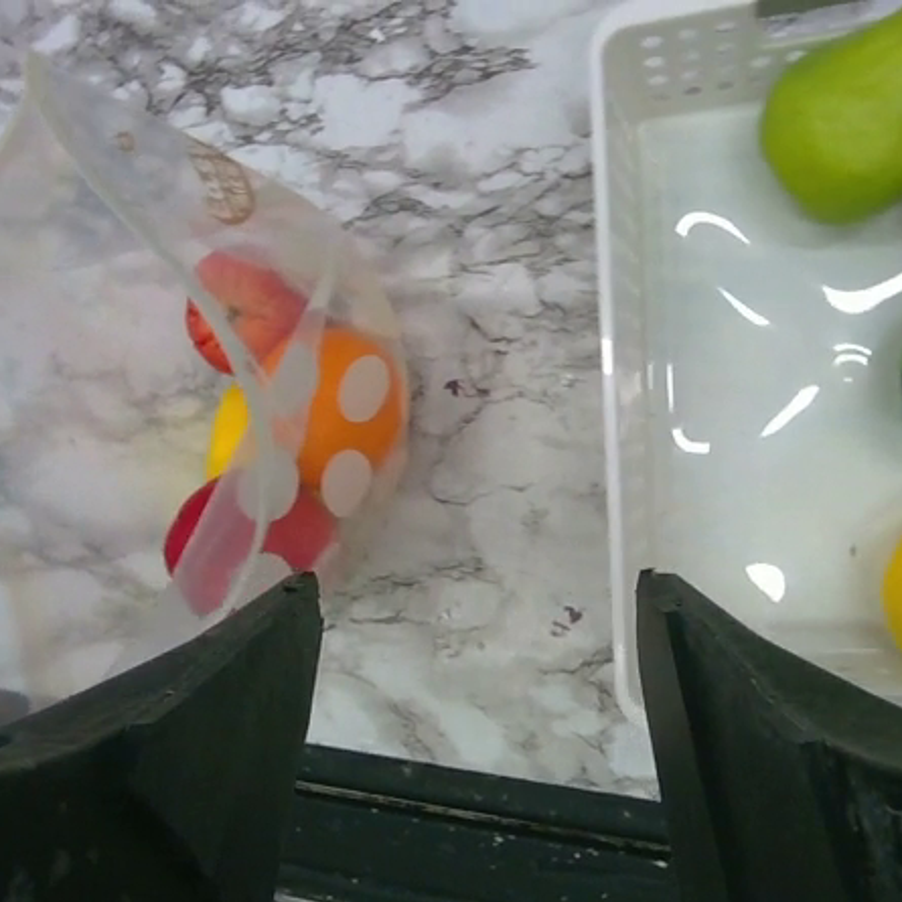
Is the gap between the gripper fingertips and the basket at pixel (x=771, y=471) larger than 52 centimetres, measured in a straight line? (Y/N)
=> N
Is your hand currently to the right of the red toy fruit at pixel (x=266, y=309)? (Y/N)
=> Y
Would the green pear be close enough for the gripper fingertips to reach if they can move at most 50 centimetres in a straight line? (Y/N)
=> Y
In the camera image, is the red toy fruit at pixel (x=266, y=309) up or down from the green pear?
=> down
